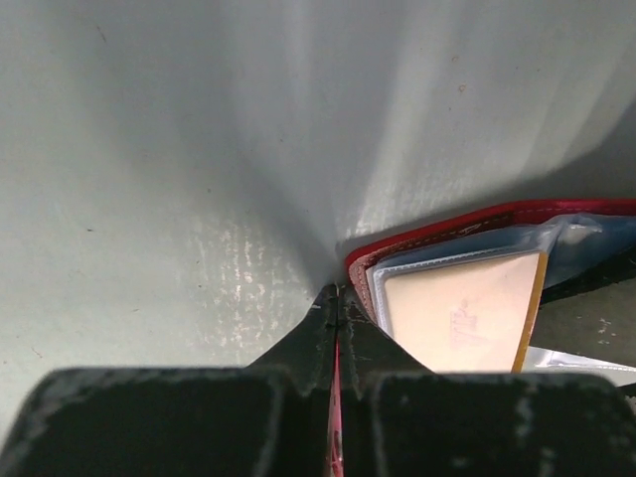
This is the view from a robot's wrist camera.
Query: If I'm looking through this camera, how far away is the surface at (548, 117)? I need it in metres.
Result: 0.118 metres or so.
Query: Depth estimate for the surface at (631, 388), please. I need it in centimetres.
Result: Close to 30.8 centimetres.
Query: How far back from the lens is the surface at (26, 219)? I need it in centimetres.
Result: 10.6 centimetres from the camera.
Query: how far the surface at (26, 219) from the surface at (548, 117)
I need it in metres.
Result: I'd say 0.139 metres.
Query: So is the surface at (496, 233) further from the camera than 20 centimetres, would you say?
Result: No
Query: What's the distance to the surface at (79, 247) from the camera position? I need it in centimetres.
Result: Looks like 11.5 centimetres.
